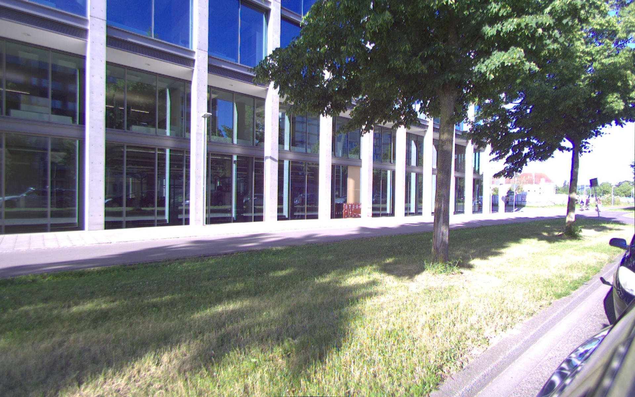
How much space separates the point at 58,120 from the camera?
1247 cm

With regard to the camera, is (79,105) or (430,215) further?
(430,215)

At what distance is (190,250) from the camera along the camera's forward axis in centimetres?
833

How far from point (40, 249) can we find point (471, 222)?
1999 cm

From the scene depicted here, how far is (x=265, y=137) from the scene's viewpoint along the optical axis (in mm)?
16640

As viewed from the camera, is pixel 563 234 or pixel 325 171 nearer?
pixel 563 234

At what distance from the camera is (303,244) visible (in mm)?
9976

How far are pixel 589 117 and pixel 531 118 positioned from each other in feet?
8.40

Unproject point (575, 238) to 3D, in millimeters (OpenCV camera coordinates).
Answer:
(9456, 1507, 11813)

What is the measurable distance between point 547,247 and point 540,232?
5.88 m

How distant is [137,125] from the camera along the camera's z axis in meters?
23.0

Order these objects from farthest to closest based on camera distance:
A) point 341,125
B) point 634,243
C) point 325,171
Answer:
point 325,171, point 341,125, point 634,243

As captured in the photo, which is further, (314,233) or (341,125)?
(314,233)

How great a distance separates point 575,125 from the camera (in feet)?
44.5

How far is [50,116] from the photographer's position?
12.4 metres

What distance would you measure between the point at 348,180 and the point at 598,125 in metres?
13.5

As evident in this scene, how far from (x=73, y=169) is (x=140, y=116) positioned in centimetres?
1221

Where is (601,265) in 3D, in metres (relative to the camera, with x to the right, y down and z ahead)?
(5.87, 1.38, 6.70)

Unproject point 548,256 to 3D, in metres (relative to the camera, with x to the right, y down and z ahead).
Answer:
(5.57, 1.40, 7.77)

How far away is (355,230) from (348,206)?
9.03 metres

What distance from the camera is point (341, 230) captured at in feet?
44.1

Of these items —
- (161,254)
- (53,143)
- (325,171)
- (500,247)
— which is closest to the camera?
(161,254)

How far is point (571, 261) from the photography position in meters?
7.17
